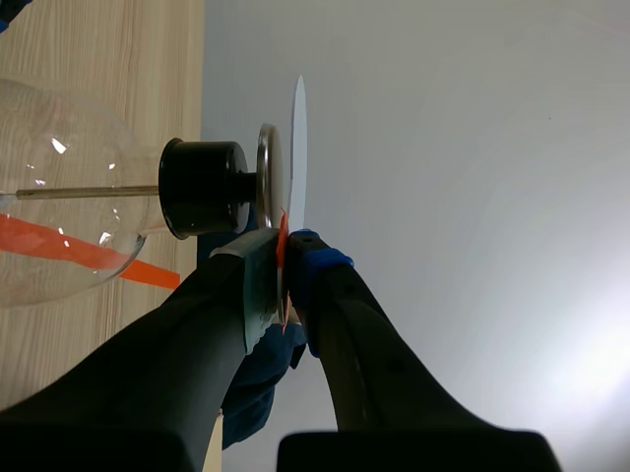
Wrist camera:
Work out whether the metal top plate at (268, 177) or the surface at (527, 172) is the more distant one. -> surface at (527, 172)
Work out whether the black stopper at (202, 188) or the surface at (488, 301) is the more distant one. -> surface at (488, 301)
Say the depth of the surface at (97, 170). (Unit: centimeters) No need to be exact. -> 14
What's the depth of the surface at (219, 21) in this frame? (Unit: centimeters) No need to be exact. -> 74
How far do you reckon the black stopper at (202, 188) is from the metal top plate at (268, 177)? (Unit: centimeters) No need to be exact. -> 2
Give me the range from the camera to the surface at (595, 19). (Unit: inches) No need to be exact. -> 31
